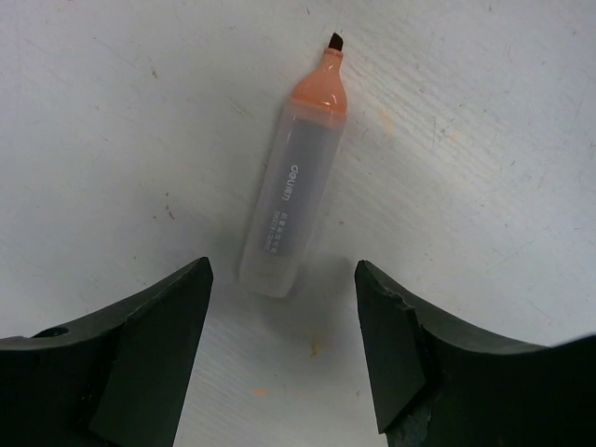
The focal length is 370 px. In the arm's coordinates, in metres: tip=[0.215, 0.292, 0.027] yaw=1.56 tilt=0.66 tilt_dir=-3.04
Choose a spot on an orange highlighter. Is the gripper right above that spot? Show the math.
Orange highlighter: at (315, 111)
Where the gripper would land: (282, 269)
Offset right in the picture ≈ 0.012 m
Offset up in the picture ≈ 0.061 m
Picture right, in the arm's axes = (cos(yaw), sin(yaw)) = (cos(1.56), sin(1.56)) = (0.011, 1.000)
Picture up, in the arm's axes = (-sin(yaw), cos(yaw)) = (-1.000, 0.011)
Move = offset right × picture right + offset up × picture up = 0.012 × (0.011, 1.000) + 0.061 × (-1.000, 0.011) = (-0.061, 0.013) m
New position = tip + move = (0.215, 0.292) + (-0.061, 0.013) = (0.154, 0.305) m
Distance to move = √((-0.061)² + 0.013²) = 0.062 m
Lined up (within 0.02 m)? 0.062 ≥ 0.02, so no
